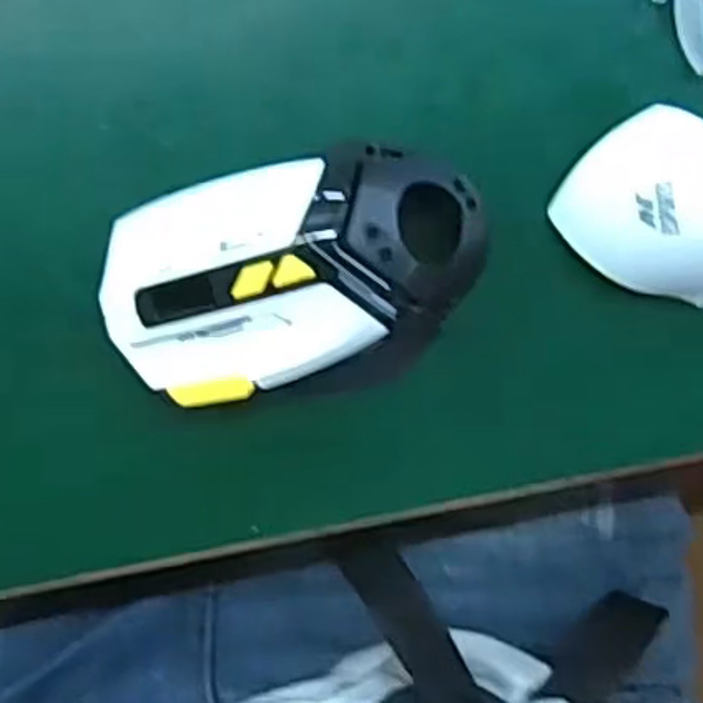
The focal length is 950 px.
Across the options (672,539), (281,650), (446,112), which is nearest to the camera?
(446,112)

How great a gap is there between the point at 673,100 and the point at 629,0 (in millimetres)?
36

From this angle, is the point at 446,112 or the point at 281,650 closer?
the point at 446,112

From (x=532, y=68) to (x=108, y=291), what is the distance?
0.157m

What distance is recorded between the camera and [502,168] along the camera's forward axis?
1.053ft

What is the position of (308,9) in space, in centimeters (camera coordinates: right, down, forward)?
(-1.4, -11.2, 29.9)

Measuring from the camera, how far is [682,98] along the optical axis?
1.050ft

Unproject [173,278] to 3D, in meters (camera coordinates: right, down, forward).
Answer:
(-0.053, -0.022, 0.280)

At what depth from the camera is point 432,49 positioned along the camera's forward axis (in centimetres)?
30.9

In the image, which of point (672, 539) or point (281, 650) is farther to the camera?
point (672, 539)

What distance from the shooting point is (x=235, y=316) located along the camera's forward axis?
0.913 ft

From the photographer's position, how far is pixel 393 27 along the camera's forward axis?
1.000ft

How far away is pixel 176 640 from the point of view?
417 mm

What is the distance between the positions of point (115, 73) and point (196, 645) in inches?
9.53

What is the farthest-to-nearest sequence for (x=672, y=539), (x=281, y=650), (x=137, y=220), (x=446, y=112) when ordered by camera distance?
(x=672, y=539)
(x=281, y=650)
(x=446, y=112)
(x=137, y=220)

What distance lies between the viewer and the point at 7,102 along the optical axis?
288mm

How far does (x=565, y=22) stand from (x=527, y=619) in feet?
0.856

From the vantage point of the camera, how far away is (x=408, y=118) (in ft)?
1.022

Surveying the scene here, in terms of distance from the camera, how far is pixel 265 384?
28.4cm

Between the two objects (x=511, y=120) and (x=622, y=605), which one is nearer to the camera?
(x=511, y=120)

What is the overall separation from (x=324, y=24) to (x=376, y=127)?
0.124 feet

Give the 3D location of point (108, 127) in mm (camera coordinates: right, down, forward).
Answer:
(-79, -73, 296)

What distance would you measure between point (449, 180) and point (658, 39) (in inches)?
3.56
